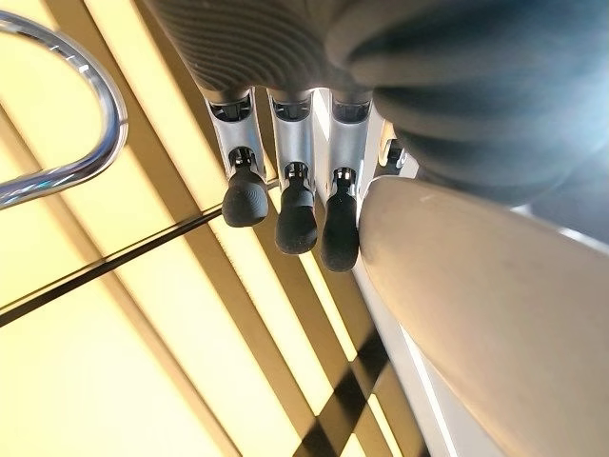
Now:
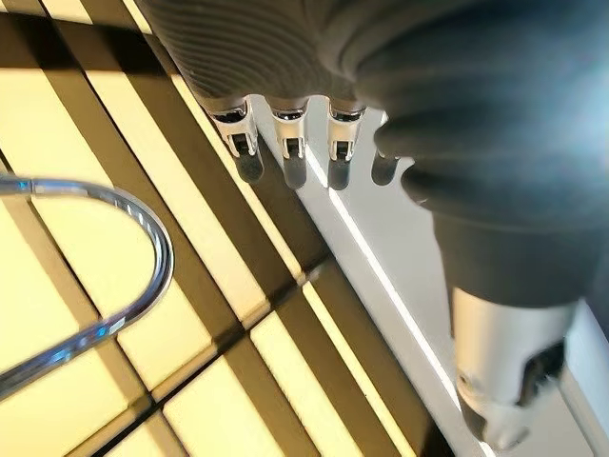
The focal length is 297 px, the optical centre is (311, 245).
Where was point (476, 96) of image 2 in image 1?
on the gripper
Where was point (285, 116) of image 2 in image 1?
on the gripper
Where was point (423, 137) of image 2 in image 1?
on the gripper
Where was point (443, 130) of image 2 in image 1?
on the gripper
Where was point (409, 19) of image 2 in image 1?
on the gripper
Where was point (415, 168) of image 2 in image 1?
on the gripper
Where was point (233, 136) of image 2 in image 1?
on the gripper
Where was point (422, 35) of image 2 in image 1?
on the gripper
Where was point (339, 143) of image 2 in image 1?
on the gripper
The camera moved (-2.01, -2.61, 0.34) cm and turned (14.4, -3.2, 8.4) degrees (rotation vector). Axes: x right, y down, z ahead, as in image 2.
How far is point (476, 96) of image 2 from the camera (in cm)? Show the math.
Match in image 1: it moves with the camera, so can't triangulate
Depth by eye ≈ 5.4 cm
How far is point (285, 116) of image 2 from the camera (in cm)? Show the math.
Match in image 1: it moves with the camera, so can't triangulate
Depth by eye ≈ 13.3 cm
